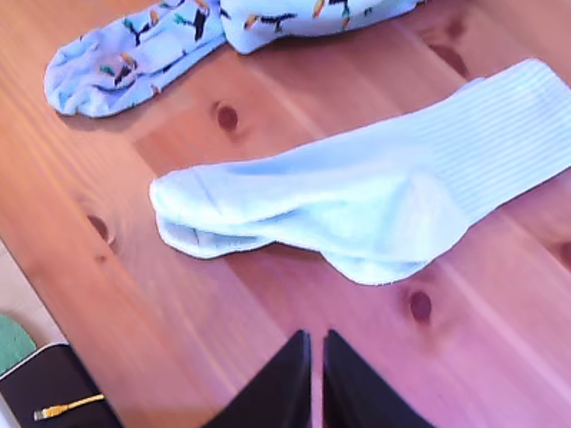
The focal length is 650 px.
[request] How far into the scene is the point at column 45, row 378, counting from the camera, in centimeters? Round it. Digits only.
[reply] 96
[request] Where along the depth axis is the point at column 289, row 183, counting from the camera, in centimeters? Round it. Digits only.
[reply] 31
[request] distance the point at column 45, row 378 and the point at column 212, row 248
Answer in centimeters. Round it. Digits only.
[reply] 74
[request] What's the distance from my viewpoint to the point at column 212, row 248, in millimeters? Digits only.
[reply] 334
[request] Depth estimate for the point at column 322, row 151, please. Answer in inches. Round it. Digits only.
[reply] 13
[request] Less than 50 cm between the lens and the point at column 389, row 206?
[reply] Yes
